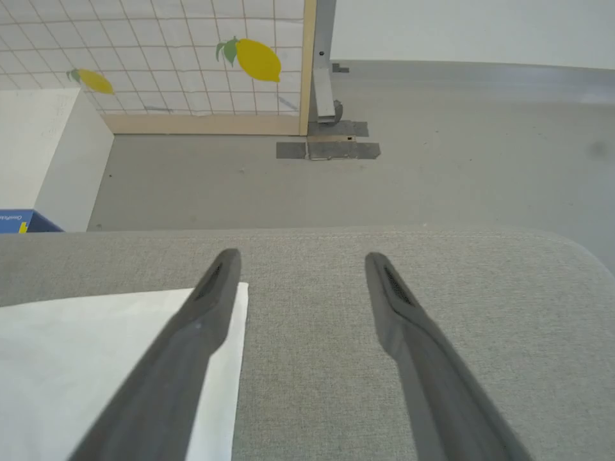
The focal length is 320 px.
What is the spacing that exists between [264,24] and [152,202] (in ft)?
1.41

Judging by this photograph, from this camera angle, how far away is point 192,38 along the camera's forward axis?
1.776ft

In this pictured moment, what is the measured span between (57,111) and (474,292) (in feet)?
2.52

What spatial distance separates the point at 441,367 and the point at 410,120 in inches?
33.91

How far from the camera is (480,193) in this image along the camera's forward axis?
0.74 metres

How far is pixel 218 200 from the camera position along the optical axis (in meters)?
0.70

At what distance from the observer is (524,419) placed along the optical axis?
216mm

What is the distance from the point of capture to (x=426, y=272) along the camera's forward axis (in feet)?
0.88

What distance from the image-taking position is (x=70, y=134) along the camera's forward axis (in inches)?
23.37

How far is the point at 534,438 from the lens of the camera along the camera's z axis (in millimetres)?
211

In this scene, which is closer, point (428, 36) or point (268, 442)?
point (268, 442)

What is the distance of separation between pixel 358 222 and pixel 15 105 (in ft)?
2.47

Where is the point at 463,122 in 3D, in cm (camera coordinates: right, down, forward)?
(40.7, -28.2, 84.0)

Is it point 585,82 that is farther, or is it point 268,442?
point 585,82

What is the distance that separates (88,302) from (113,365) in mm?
53

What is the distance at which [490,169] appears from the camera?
0.78 metres

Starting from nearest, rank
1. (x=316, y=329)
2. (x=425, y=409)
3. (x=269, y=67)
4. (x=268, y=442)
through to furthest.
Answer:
(x=425, y=409) → (x=268, y=442) → (x=316, y=329) → (x=269, y=67)

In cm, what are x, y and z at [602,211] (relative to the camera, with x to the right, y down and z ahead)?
(69.4, -4.5, 75.5)

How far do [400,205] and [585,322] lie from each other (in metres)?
0.47

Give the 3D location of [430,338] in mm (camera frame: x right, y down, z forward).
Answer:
(28, 25, 74)

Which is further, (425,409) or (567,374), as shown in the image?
(567,374)

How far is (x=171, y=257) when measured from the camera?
0.848ft

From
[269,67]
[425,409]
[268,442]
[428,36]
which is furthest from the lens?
[428,36]
